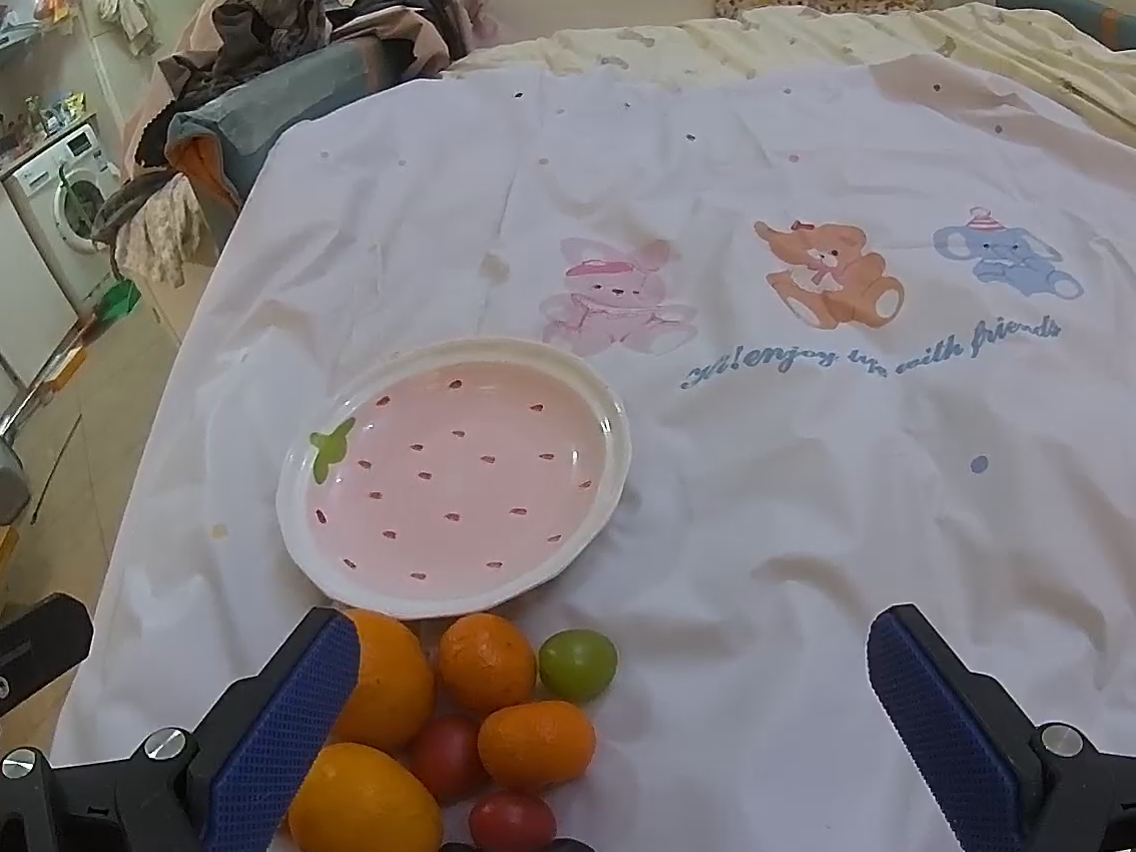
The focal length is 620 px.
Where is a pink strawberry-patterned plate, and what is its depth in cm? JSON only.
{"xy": [310, 532], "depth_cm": 29.8}
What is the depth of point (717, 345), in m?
0.382
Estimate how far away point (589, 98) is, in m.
0.727
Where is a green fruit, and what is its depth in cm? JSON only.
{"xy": [577, 665], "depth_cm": 23.9}
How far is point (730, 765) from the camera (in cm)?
20.5
